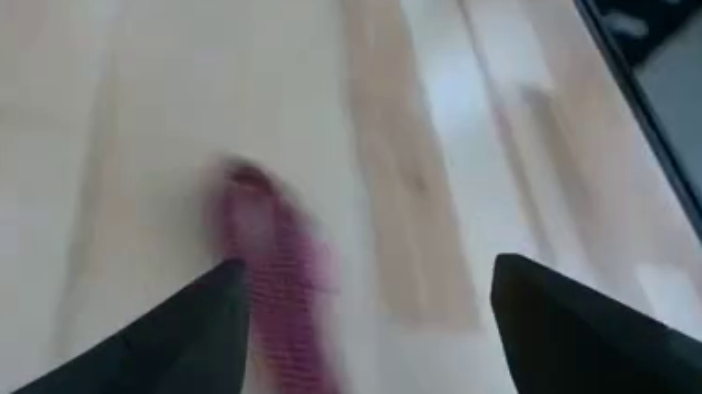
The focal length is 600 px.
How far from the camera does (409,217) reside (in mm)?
222

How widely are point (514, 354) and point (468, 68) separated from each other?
0.22 m

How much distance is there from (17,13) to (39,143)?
0.189 ft

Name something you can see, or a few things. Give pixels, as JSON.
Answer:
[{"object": "cable", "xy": [274, 275]}]

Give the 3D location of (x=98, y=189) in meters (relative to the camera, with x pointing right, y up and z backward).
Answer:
(-0.076, 0.002, -0.173)

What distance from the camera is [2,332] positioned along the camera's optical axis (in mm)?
141

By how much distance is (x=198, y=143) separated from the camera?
0.653ft

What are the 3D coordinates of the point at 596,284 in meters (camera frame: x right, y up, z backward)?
(0.099, -0.035, -0.246)

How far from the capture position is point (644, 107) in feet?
1.17

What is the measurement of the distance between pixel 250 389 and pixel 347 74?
0.468 ft

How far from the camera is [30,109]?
0.18 metres

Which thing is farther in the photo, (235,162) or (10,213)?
(235,162)

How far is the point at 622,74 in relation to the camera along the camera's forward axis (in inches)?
14.47

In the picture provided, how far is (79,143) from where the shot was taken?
0.588ft

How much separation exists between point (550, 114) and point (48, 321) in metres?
0.25

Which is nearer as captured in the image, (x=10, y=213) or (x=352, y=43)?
(x=10, y=213)

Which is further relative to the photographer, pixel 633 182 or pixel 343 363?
pixel 633 182

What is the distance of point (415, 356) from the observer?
7.44 inches
